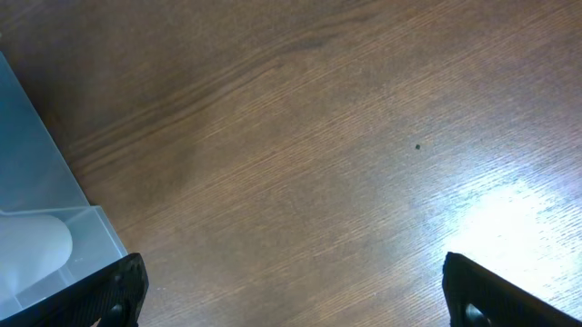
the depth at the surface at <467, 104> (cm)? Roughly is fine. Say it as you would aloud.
Twenty-eight centimetres

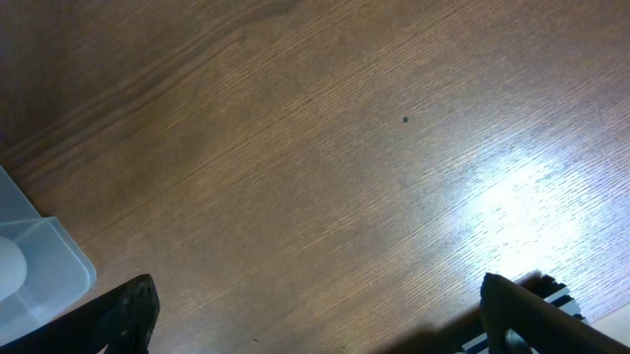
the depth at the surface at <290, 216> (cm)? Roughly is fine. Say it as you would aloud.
Twenty-nine centimetres

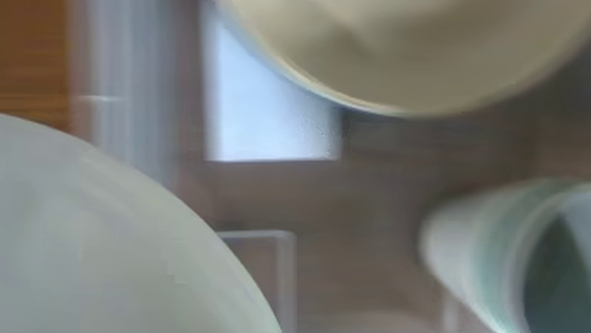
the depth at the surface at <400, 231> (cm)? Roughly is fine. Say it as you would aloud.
Thirty-four centimetres

